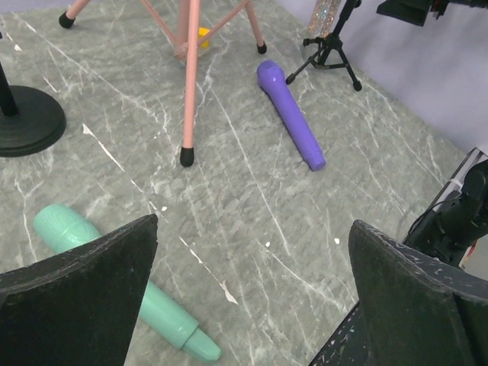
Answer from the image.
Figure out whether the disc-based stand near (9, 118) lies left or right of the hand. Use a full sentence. Horizontally, the disc-based stand near (9, 118) is offset from the gripper to the left.
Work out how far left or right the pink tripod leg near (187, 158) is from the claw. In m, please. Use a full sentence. Laterally, the pink tripod leg near (187, 158) lies away from the gripper tips by 0.11 meters left.
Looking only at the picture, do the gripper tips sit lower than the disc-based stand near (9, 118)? Yes.
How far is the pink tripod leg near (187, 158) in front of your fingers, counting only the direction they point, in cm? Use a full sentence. The forward offset of the pink tripod leg near (187, 158) from the gripper's fingertips along the tool axis is 24 centimeters.
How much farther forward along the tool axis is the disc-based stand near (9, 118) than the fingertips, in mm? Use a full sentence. For the fingertips to be even with the disc-based stand near (9, 118), the arm must advance 240 millimeters.
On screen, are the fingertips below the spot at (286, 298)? No.
